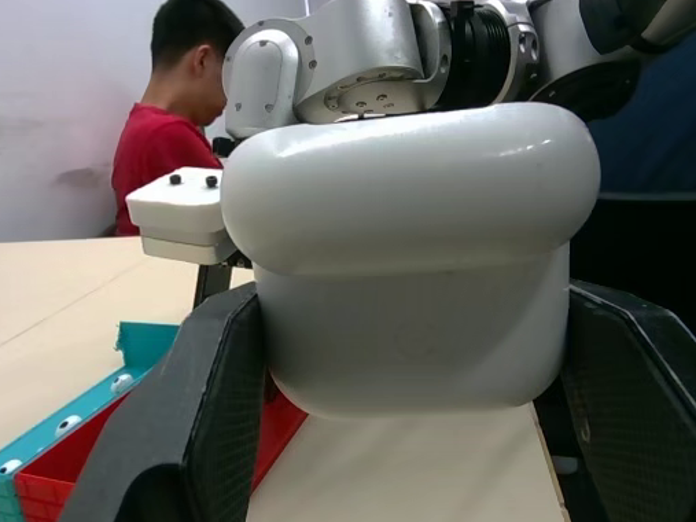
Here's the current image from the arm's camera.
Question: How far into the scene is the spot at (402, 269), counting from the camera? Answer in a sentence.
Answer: The camera is 3.1 inches from the spot at (402, 269).

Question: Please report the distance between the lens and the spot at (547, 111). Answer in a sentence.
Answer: It's about 3.0 inches away.

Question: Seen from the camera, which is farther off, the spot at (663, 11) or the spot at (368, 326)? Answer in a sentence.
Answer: The more distant is the spot at (663, 11).

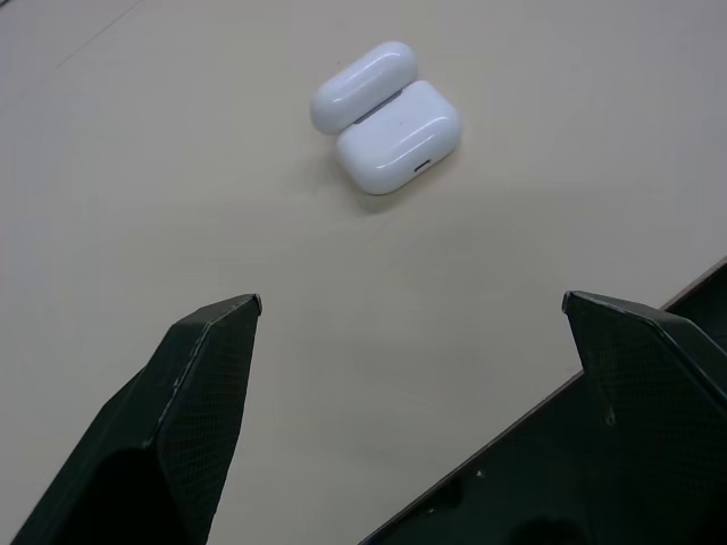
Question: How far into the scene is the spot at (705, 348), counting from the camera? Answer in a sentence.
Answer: The camera is 2.6 inches from the spot at (705, 348).

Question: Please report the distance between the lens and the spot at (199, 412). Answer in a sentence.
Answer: It's about 2.6 inches away.

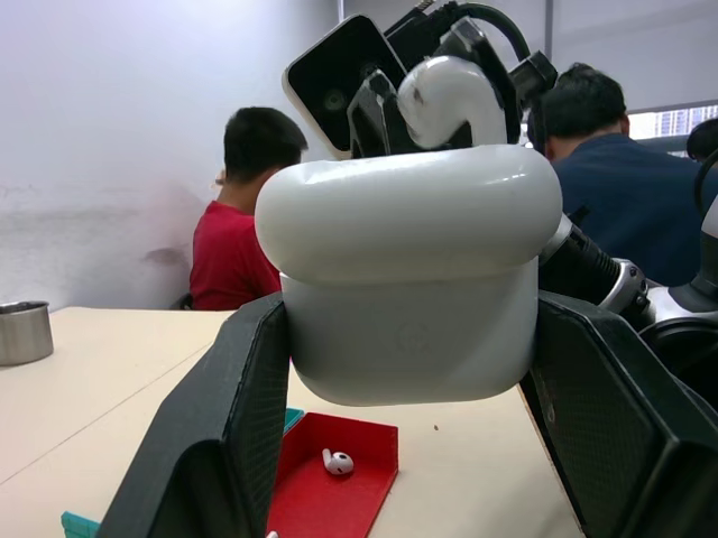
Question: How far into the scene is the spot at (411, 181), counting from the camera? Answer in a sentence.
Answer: The camera is 3.0 inches from the spot at (411, 181).

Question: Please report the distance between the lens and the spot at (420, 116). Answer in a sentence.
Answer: It's about 5.7 inches away.

